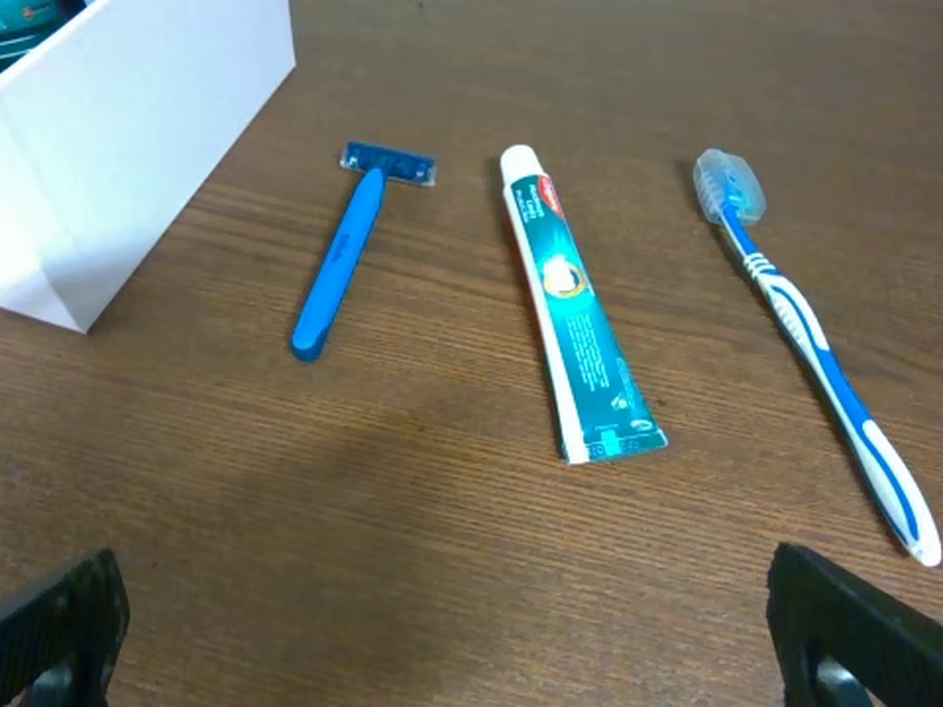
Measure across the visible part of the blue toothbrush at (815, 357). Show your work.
Real span: about 18.8 cm
Endpoints: (707, 152), (924, 564)
Span in the image = sqrt((924 - 707)^2 + (564 - 152)^2) = 466 px
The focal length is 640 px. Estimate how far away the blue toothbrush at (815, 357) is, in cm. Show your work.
Depth = focal length * real span / span in the image = 640 * 18.8 / 466 = 25.8 cm
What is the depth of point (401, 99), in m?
0.333
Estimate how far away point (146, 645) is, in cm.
17.7
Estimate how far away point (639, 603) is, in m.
0.192
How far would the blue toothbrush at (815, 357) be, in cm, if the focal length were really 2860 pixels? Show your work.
Depth = focal length * real span / span in the image = 2860 * 18.8 / 466 = 115.4 cm
